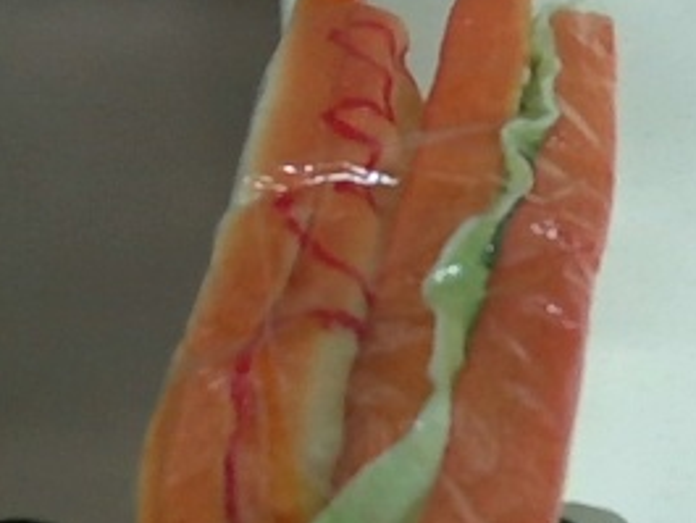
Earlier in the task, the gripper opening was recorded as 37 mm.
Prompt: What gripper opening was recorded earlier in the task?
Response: 37 mm

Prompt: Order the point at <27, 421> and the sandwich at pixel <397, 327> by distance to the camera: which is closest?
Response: The sandwich at pixel <397, 327>, I think.

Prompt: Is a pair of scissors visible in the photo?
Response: No, there is no pair of scissors visible in the photo.

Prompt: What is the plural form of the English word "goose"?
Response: The plural form of "goose" is "geese".

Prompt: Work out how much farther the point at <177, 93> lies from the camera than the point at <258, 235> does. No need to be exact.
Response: Looks like 5 inches.

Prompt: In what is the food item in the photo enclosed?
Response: The food item is inside clear, shiny plastic wrapping.

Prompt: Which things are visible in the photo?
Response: Orange-brown bread-like food, red squiggly line, pale green ruffled strip, clear wrapping

